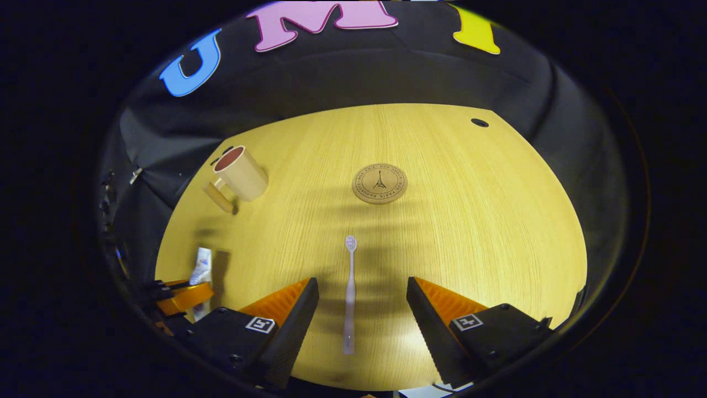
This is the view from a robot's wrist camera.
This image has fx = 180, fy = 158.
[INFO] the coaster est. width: 9.2 centimeters
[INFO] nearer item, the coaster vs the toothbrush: the toothbrush
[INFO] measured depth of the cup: 25.9 centimeters
